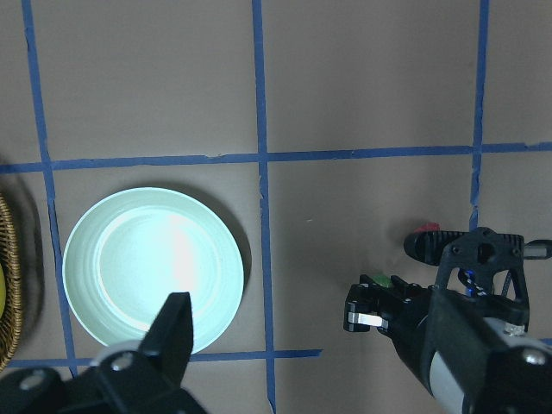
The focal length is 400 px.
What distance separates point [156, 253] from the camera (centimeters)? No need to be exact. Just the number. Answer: 46
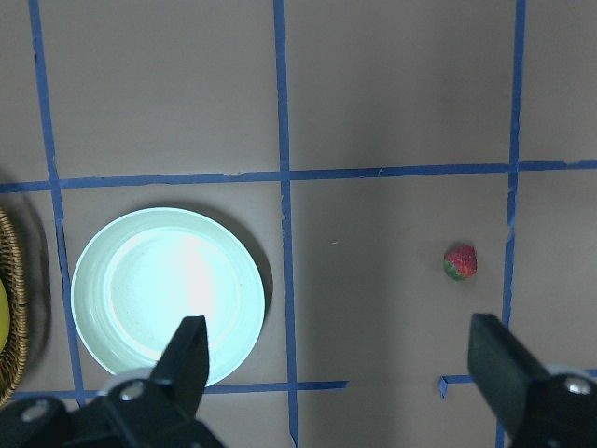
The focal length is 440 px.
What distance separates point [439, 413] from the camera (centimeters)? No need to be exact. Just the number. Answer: 50
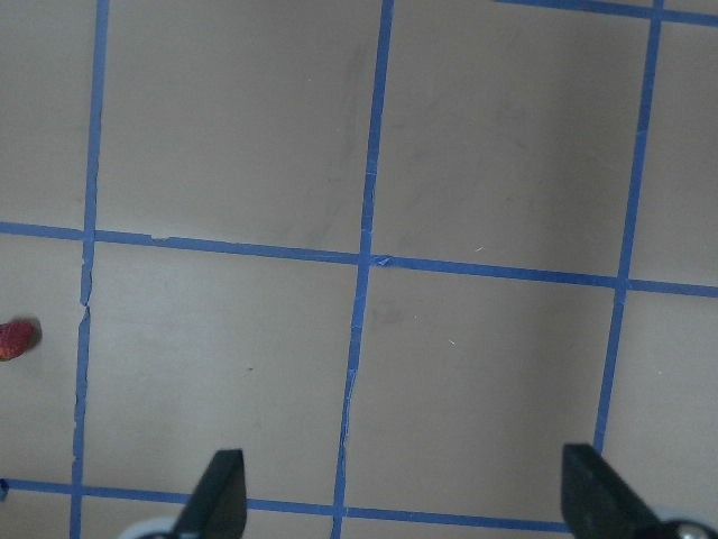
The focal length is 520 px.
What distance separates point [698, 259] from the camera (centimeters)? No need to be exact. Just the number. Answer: 47
